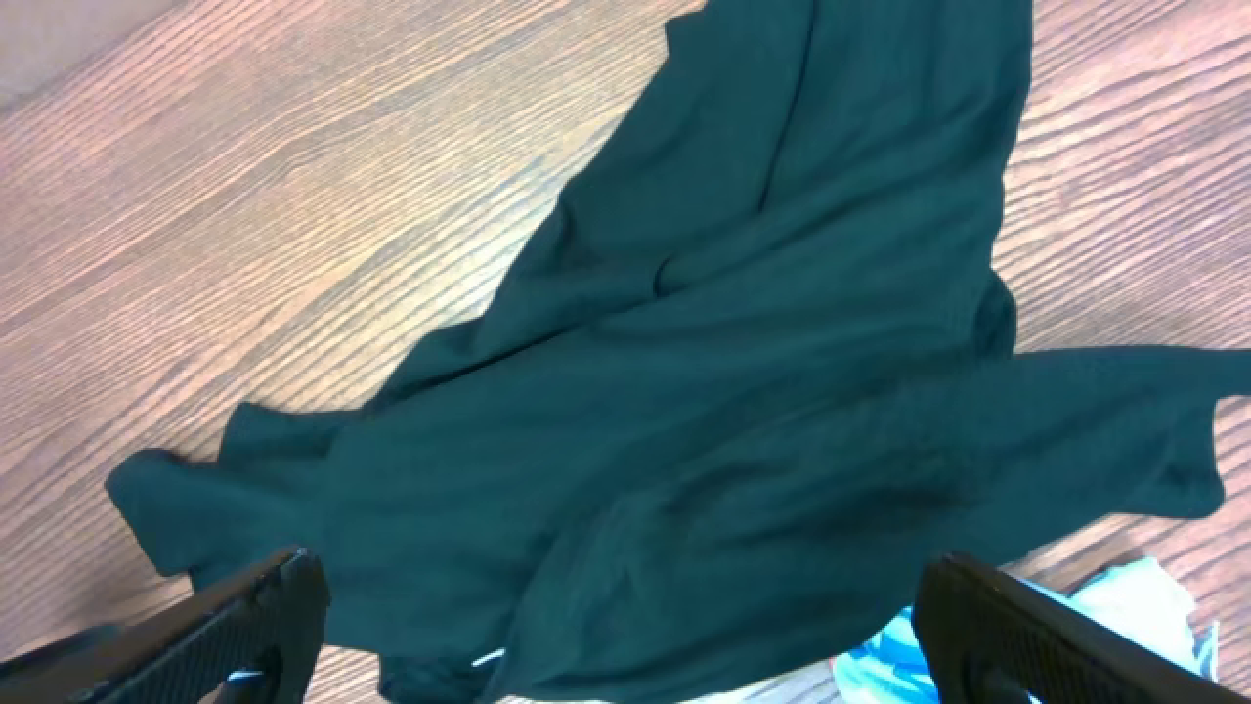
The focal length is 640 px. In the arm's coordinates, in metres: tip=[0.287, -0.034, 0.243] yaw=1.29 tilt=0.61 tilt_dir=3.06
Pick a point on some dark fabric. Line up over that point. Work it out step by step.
Dark fabric: pixel (646, 487)
Where the gripper would land: (685, 492)
Gap right in the picture: about -0.021 m
Gap up in the picture: about 0.002 m
Picture right, in the arm's axes = (cos(yaw), sin(yaw)) = (cos(1.29), sin(1.29)) = (0.277, 0.961)
Picture up, in the arm's axes = (-sin(yaw), cos(yaw)) = (-0.961, 0.277)
Move = gap right * picture right + gap up * picture up = -0.021 * (0.277, 0.961) + 0.002 * (-0.961, 0.277) = (-0.008, -0.020) m
Target = tip + move = (0.287, -0.034) + (-0.008, -0.020) = (0.279, -0.054) m
Length of the move = sqrt((-0.008)^2 + (-0.020)^2) = 0.022 m
Lined up before moving (within 0.02 m)? 0.022 >= 0.02, so no
